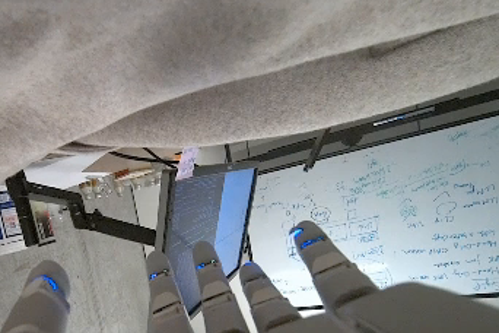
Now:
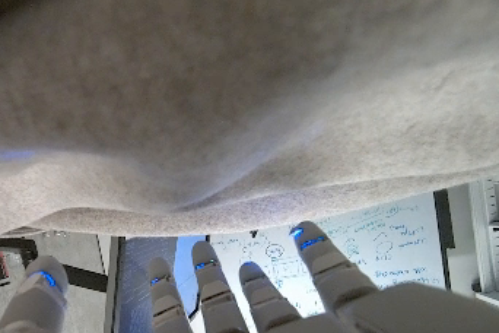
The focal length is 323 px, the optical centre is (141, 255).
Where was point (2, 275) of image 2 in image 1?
[48, 233]
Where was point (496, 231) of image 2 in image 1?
out of view
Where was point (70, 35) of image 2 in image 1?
out of view
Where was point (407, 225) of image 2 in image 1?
[475, 183]
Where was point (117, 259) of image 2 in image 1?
[167, 199]
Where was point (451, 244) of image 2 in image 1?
out of view
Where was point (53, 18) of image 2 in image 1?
out of view
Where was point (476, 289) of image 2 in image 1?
out of view
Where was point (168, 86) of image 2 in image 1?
out of view
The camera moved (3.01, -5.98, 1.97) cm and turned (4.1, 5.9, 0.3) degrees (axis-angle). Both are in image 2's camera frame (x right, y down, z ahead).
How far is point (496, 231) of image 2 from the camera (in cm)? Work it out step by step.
Same point in image 1: out of view, so can't triangulate
Estimated depth: about 157.3 cm
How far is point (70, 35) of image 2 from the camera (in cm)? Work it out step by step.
Same point in image 1: out of view, so can't triangulate
Estimated depth: about 6.3 cm
